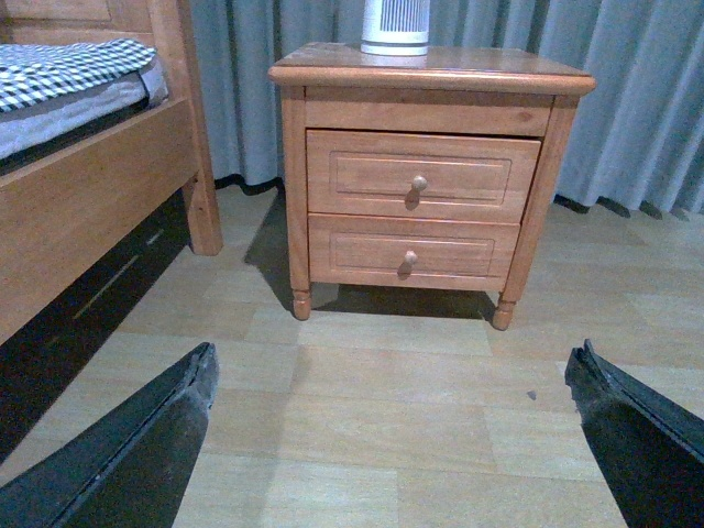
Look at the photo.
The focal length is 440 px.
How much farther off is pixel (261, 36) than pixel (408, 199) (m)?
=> 0.359 meters.
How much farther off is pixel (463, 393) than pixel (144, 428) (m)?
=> 0.668 meters.
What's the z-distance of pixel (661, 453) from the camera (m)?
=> 0.075 meters.
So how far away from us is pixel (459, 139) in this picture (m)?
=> 0.674 meters.
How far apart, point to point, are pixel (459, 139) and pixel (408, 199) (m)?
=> 0.122 meters.
